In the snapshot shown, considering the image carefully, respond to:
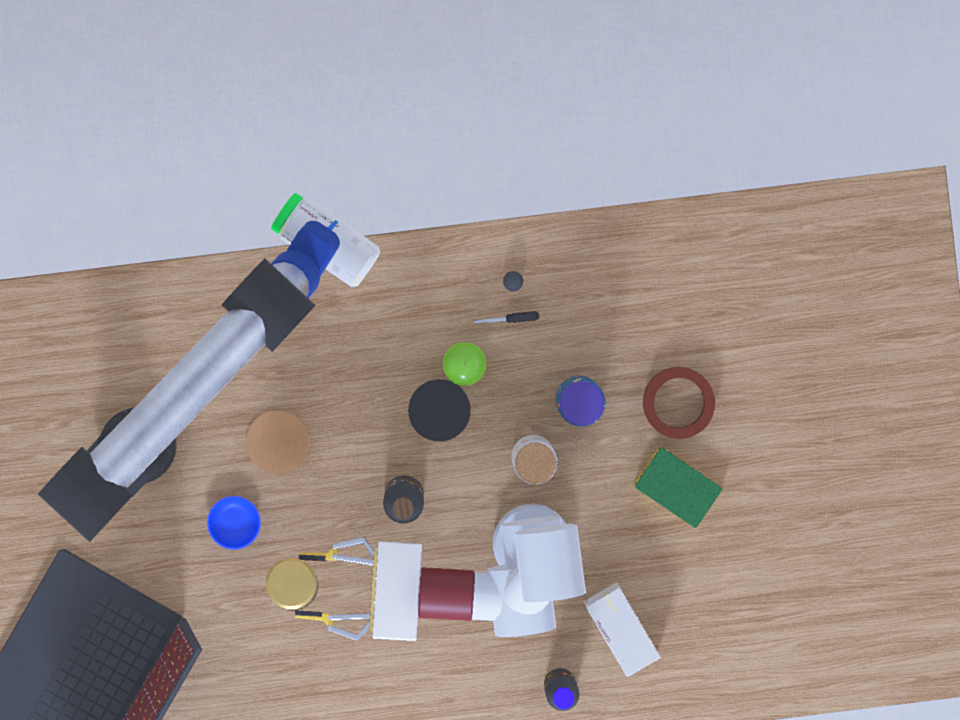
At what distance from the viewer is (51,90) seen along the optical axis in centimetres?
617.3

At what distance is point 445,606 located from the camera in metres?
5.096

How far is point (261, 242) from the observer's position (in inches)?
243.74

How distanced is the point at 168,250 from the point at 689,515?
1333mm

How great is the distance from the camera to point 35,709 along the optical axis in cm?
527.9

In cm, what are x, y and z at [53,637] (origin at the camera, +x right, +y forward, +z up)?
(-64.1, 527.5, -41.7)

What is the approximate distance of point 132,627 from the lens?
5.275 m

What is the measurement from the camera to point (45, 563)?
17.328 feet

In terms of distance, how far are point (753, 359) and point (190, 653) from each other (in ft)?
3.124

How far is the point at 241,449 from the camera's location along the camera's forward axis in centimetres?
527.7

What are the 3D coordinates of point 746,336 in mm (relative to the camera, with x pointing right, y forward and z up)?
(401, 5280, 35)

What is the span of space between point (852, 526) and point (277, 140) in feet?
4.681

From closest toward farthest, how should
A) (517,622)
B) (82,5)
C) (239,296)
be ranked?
(239,296)
(517,622)
(82,5)

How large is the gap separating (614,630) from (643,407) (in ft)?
1.108

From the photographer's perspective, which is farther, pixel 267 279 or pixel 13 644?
pixel 13 644

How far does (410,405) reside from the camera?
5274mm

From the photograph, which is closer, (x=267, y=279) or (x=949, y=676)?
(x=267, y=279)
